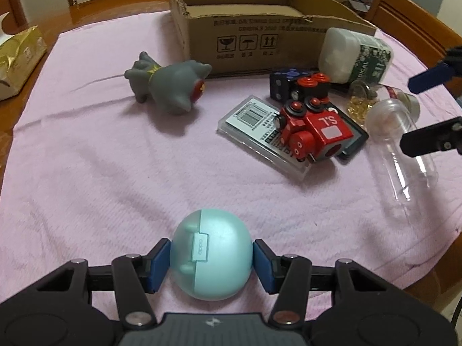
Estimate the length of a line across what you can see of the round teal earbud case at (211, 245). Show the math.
Actual span ≈ 5.5 cm
Endpoints: (211, 208), (211, 301)
Span in the image = 301 − 208 = 93 px
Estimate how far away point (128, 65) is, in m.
0.276
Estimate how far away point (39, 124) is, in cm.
22.4
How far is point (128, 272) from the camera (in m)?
0.088
